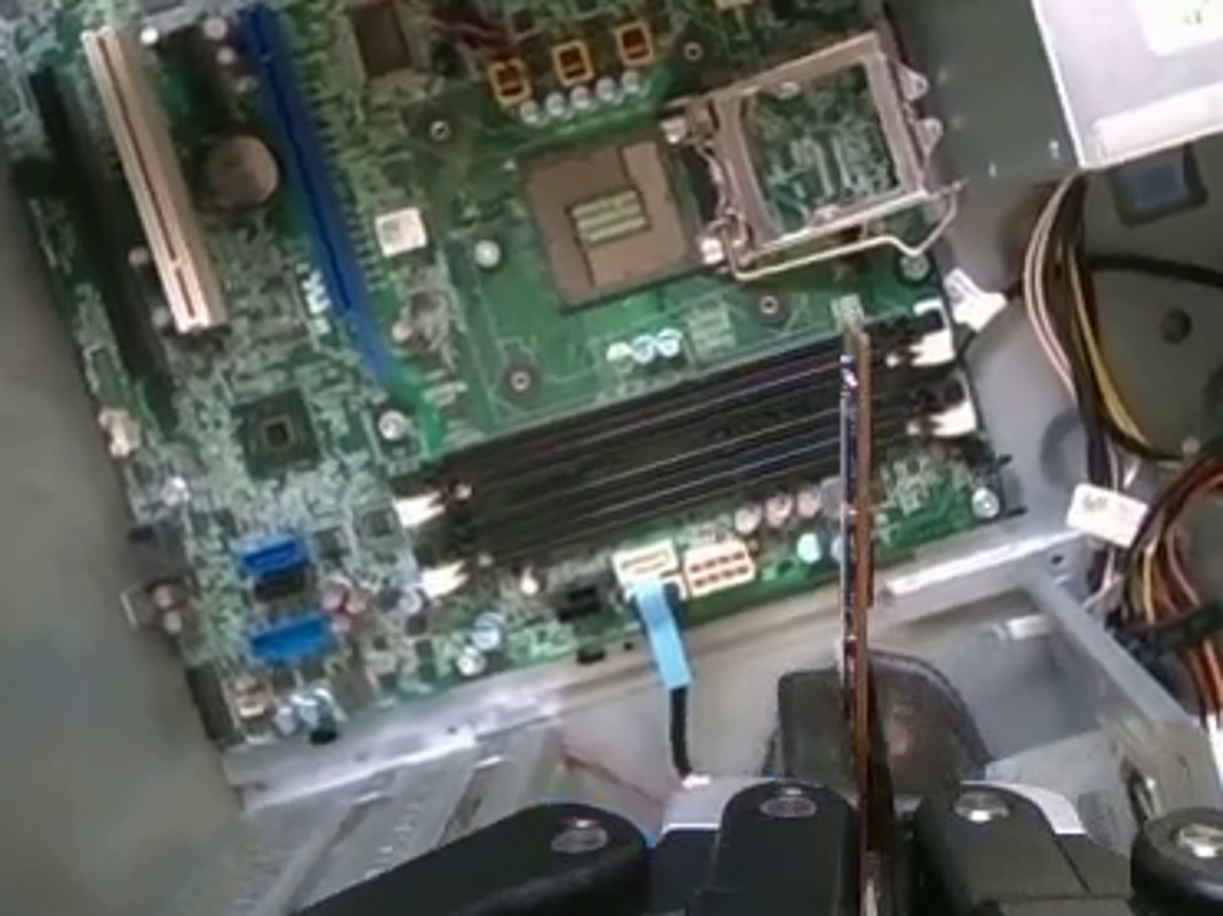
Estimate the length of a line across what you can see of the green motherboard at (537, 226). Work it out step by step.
Physical size: about 24.6 cm
Edge pixels: (84, 358), (913, 118)
Size in the image = sqrt((913 - 84)^2 + (358 - 118)^2) = 863 px
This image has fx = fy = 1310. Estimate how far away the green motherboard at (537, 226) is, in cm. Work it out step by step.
Depth = focal length * physical size / size in the image = 1310 * 24.6 / 863 = 37.3 cm
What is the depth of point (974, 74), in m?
0.292
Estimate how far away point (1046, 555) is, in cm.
38.8
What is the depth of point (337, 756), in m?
0.388
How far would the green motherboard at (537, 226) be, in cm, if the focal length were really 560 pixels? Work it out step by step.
Depth = focal length * physical size / size in the image = 560 * 24.6 / 863 = 16.0 cm
